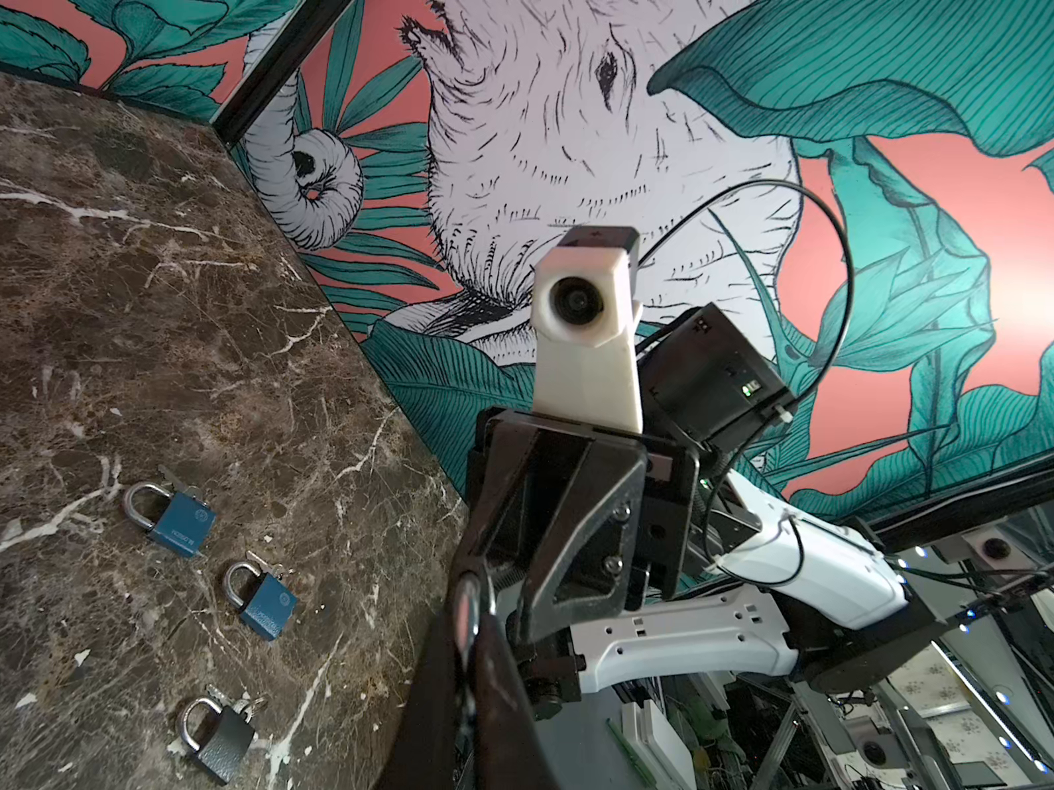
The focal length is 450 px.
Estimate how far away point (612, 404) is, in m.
0.19
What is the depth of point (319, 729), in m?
0.36
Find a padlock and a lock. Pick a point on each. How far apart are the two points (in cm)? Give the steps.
Padlock: pixel (185, 523), depth ≈ 34.2 cm
Lock: pixel (269, 608), depth ≈ 36.4 cm
Offset in the image plane ≈ 9.0 cm
Depth offset = 36.4 - 34.2 = 2.2 cm
Distance = √(offset in the image plane² + depth offset²) = √(9.0² + 2.2²) = 9.3 cm
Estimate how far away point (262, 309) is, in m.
0.55
